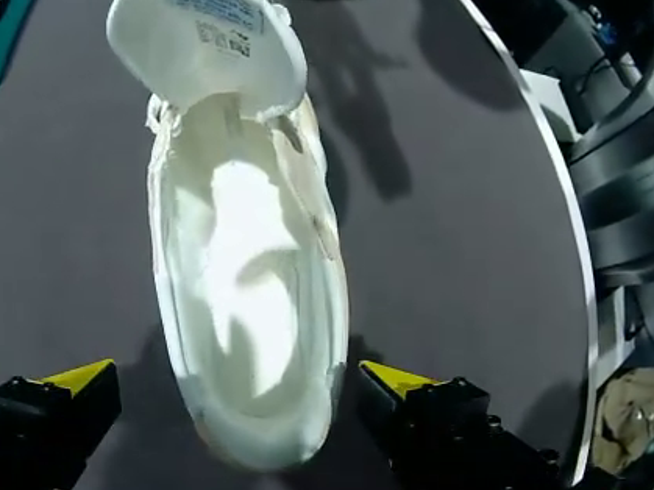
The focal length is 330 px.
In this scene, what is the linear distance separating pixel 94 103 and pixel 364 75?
24.4cm

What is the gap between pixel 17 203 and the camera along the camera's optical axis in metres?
0.182

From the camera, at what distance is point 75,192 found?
0.198 meters

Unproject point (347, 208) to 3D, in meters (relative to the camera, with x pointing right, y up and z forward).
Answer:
(0.015, 0.027, 0.241)

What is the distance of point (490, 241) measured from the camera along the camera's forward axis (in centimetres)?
26.8

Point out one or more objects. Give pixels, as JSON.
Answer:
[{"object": "tongue", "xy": [209, 24]}]

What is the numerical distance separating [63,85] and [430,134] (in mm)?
346

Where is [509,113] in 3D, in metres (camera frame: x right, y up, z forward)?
(0.218, 0.146, 0.316)

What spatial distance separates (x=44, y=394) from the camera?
0.049 meters

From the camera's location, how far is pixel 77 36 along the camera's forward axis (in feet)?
0.737

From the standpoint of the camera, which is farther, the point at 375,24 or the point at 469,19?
the point at 469,19

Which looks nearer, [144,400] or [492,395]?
[144,400]

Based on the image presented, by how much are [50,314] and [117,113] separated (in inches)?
6.84

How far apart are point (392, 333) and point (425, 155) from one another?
0.485 feet

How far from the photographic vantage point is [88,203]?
19.9 centimetres

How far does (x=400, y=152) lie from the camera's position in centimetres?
26.3

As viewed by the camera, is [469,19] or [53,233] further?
[469,19]

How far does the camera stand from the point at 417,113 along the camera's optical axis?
0.279 meters
